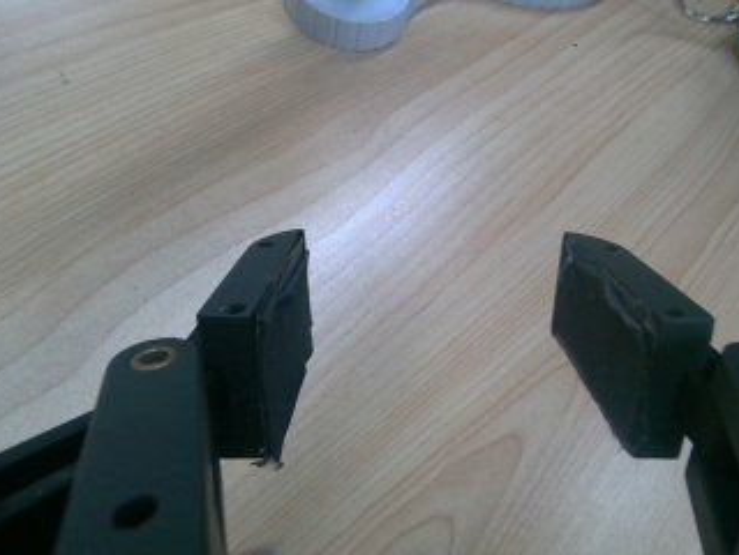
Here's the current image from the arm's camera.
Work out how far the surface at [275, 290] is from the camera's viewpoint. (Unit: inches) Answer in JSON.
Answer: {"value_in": 3.5}
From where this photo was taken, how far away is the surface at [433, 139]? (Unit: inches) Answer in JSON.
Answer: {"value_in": 8.6}
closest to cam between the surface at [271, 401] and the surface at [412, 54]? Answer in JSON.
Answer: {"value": "surface at [271, 401]"}
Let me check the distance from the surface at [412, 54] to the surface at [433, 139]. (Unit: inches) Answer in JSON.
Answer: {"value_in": 2.0}
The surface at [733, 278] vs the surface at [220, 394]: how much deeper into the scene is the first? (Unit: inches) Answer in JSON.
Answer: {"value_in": 5.5}
